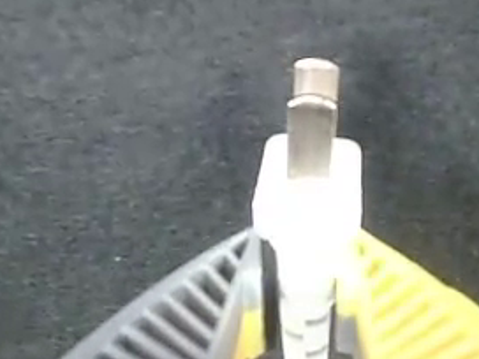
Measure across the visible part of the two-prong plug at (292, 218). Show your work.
True span ~ 1.6 cm
Endpoints: (253, 210), (356, 231)
Span in pixels = sqrt((356 - 253)**2 + (231 - 210)**2) = 105 px
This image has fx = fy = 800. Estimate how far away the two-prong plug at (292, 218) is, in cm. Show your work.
Distance from the camera = focal length * true span / span in pixels = 800 * 1.6 / 105 = 12.2 cm
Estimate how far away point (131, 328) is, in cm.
9.9
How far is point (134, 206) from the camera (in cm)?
15.6
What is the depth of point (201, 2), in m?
0.14
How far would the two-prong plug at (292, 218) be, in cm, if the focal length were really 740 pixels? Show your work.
Distance from the camera = focal length * true span / span in pixels = 740 * 1.6 / 105 = 11.3 cm
